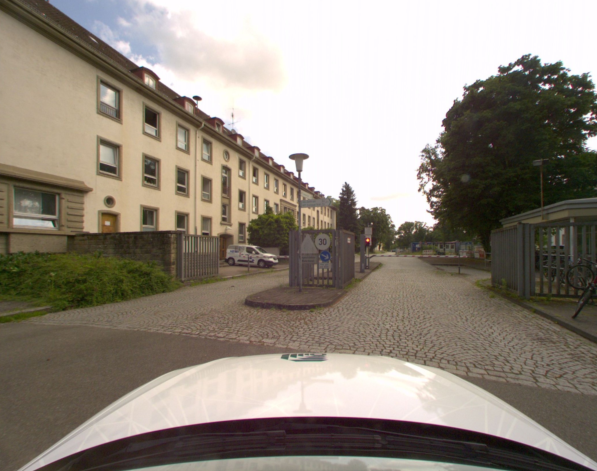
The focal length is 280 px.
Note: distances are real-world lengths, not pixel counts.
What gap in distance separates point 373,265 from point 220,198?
15510 mm

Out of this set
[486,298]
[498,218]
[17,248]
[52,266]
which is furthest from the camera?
[498,218]

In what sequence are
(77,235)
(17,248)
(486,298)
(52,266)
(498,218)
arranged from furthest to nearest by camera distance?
(498,218)
(77,235)
(17,248)
(52,266)
(486,298)

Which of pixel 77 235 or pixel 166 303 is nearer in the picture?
pixel 166 303

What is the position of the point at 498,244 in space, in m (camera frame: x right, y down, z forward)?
(7.24, 0.33, 10.04)

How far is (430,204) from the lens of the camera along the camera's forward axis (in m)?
52.2

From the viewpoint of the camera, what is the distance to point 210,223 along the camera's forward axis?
25563 millimetres

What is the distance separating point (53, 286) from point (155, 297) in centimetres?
301

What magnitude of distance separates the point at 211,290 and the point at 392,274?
10.5 m

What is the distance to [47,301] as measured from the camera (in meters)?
7.94

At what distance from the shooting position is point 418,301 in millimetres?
8082

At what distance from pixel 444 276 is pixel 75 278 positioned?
16.3m

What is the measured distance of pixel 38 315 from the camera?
24.0ft

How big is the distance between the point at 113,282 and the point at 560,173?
1298 inches

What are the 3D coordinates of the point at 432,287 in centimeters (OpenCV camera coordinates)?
(530, 205, 1088)

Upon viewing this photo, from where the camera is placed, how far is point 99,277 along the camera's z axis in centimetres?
902

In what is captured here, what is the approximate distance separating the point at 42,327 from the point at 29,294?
400cm

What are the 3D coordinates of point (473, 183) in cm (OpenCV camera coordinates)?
(1427, -419, 2290)

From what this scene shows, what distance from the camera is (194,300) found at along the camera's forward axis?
8.39m

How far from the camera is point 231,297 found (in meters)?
8.90

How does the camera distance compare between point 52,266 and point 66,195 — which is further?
point 66,195

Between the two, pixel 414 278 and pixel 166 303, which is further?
pixel 414 278

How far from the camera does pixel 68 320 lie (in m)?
6.53
